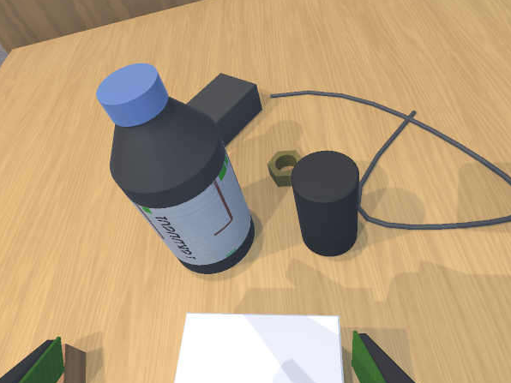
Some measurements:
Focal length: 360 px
tool tip to the bottle at pixel (176,170), in tool frame
A. right 21 millimeters / down 40 millimeters / forward 82 millimeters B. left 21 millimeters / up 40 millimeters / forward 82 millimeters C. right 21 millimeters / up 40 millimeters / forward 82 millimeters D. left 21 millimeters / down 40 millimeters / forward 82 millimeters
B. left 21 millimeters / up 40 millimeters / forward 82 millimeters
tool tip to the cylinder at pixel (327,201), in tool frame
A. left 56 millimeters / up 22 millimeters / forward 93 millimeters B. left 56 millimeters / down 22 millimeters / forward 93 millimeters C. right 56 millimeters / down 22 millimeters / forward 93 millimeters D. right 56 millimeters / up 22 millimeters / forward 93 millimeters
D. right 56 millimeters / up 22 millimeters / forward 93 millimeters
tool tip to the nut at pixel (280,163), in tool frame
A. left 44 millimeters / up 31 millimeters / forward 197 millimeters B. right 44 millimeters / up 31 millimeters / forward 197 millimeters C. right 44 millimeters / down 31 millimeters / forward 197 millimeters D. left 44 millimeters / down 31 millimeters / forward 197 millimeters
B. right 44 millimeters / up 31 millimeters / forward 197 millimeters
tool tip to the block at pixel (72,372), in tool frame
A. right 91 millimeters / down 85 millimeters / forward 103 millimeters B. left 91 millimeters / down 85 millimeters / forward 103 millimeters C. left 91 millimeters / up 85 millimeters / forward 103 millimeters D. right 91 millimeters / up 85 millimeters / forward 103 millimeters
B. left 91 millimeters / down 85 millimeters / forward 103 millimeters
tool tip to the block at pixel (228,104), in tool frame
A. right 2 millimeters / down 78 millimeters / forward 228 millimeters B. right 2 millimeters / up 78 millimeters / forward 228 millimeters
B. right 2 millimeters / up 78 millimeters / forward 228 millimeters
Tell me the sideways distance I'd have to cover to line up with pixel (104,216).
A. left 106 millimeters B. right 106 millimeters
A. left 106 millimeters
